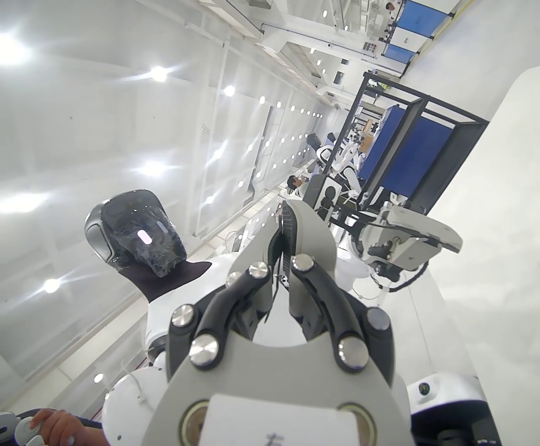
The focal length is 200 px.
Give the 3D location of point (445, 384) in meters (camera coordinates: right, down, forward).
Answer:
(0.635, 0.603, 0.658)

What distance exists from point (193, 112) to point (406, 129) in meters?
3.909

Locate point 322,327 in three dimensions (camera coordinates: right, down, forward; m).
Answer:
(0.020, 0.041, 0.073)

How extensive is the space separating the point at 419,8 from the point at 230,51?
11.958 ft

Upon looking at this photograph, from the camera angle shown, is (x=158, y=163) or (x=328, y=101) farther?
(x=328, y=101)

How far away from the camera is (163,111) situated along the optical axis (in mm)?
3426

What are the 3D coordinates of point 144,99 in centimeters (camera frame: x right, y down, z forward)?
(-198.5, -186.2, 307.9)

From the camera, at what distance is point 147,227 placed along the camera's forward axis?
1.570 ft

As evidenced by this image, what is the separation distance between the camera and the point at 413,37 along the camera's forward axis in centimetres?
384.1

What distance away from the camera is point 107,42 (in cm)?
236.4

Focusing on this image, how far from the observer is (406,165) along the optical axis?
1.407 meters

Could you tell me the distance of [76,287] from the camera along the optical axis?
3413mm

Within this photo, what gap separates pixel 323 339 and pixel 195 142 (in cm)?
478.4

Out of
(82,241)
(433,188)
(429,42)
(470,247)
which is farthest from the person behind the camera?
(429,42)

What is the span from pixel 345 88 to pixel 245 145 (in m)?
3.502

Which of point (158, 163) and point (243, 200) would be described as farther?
point (243, 200)

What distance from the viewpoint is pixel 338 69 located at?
19.263 feet

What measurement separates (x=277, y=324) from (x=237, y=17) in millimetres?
5078

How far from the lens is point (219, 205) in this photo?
5.962 meters

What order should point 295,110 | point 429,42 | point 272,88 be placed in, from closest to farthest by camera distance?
point 429,42, point 272,88, point 295,110

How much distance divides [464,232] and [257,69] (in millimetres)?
5799

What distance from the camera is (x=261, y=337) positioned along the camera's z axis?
15.96 inches

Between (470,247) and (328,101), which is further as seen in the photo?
(328,101)
